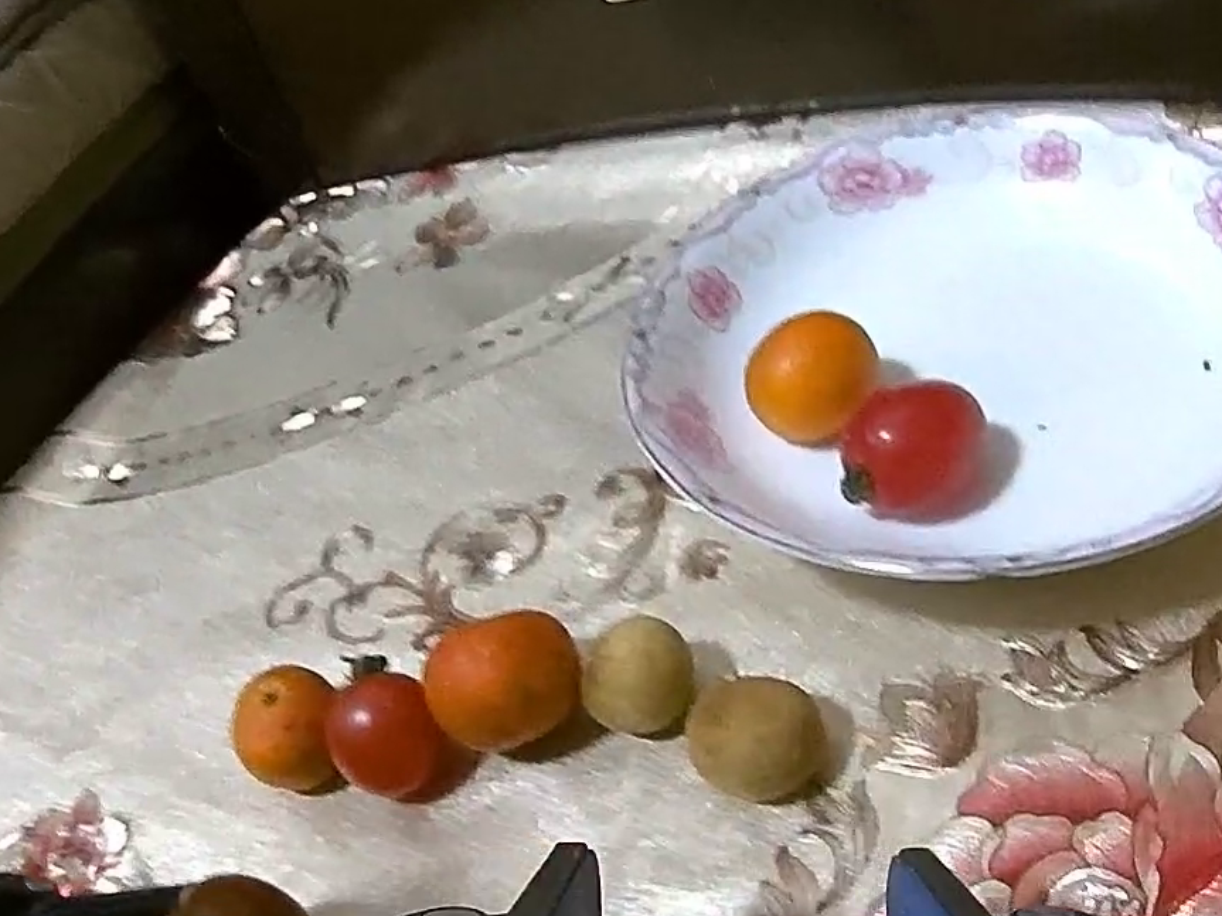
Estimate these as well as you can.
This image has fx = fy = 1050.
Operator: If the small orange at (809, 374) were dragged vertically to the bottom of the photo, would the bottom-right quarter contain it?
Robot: yes
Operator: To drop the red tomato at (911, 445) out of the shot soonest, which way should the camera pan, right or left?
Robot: left
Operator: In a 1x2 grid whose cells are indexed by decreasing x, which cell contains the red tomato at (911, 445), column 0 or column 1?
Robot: column 0
